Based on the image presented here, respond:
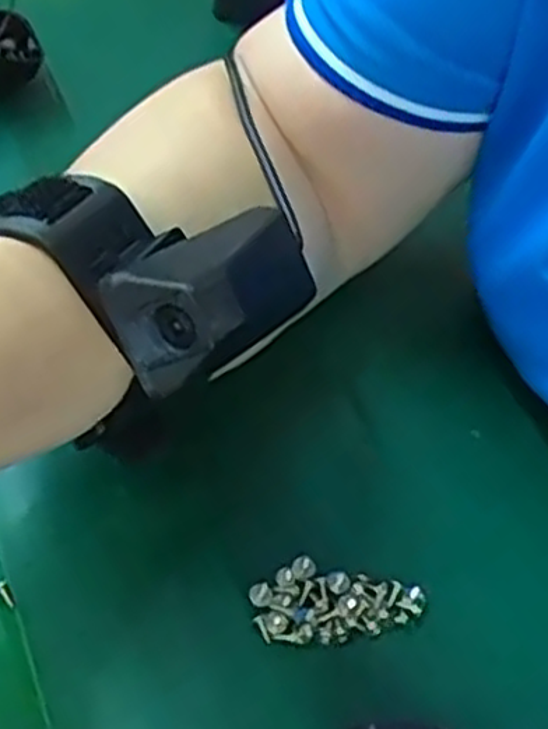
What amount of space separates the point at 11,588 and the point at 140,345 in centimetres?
11.2

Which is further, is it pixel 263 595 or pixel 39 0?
pixel 39 0

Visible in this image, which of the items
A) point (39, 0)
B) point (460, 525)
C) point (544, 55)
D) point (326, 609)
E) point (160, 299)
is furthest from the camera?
point (39, 0)

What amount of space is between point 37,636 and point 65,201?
13.3 centimetres

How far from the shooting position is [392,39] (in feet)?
0.909

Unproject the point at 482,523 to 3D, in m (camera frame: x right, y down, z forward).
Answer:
(0.072, 0.055, 0.321)

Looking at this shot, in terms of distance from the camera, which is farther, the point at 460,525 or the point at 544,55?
the point at 460,525

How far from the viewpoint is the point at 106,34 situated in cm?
61.4

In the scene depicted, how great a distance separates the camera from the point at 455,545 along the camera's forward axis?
1.025 feet

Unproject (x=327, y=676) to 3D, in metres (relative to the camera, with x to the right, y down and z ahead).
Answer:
(0.016, 0.092, 0.274)

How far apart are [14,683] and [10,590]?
0.028 metres

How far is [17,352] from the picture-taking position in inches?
8.59

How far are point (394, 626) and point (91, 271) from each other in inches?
5.66

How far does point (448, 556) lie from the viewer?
0.308 metres

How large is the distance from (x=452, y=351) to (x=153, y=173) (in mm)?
135

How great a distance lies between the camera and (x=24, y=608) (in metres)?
0.285

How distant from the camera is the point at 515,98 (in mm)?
277

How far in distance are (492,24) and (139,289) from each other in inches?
5.21

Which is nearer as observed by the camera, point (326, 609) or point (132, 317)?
point (132, 317)

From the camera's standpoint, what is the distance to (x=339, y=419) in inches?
13.34

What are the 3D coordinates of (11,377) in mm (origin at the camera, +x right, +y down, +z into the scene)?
(-63, 3, 219)

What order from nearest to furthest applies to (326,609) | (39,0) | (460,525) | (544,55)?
(544,55)
(326,609)
(460,525)
(39,0)

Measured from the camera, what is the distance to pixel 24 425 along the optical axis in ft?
0.747
